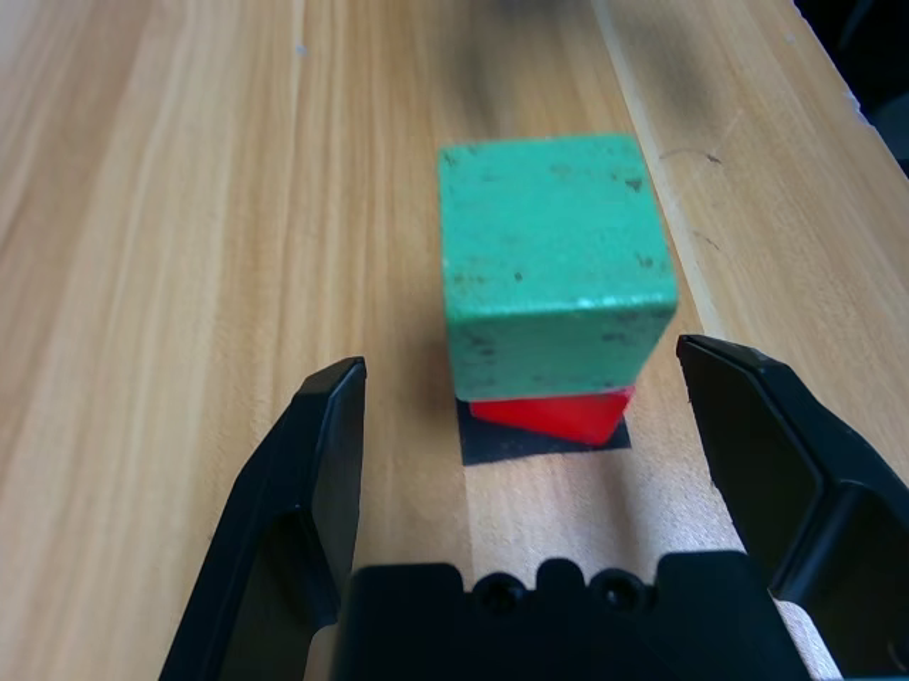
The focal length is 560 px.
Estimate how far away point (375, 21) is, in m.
0.27
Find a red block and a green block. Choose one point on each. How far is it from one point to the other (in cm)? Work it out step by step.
Red block: at (553, 414), depth ≈ 15.0 cm
Green block: at (554, 261), depth ≈ 10.3 cm
Offset in the image plane ≈ 3.5 cm
Depth offset = 15.0 − 10.3 = 4.7 cm
Straight-line distance = √(offset in the image plane² + depth offset²) = √(3.5² + 4.7²) = 5.9 cm
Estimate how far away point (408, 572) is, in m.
0.06
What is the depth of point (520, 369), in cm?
11.6
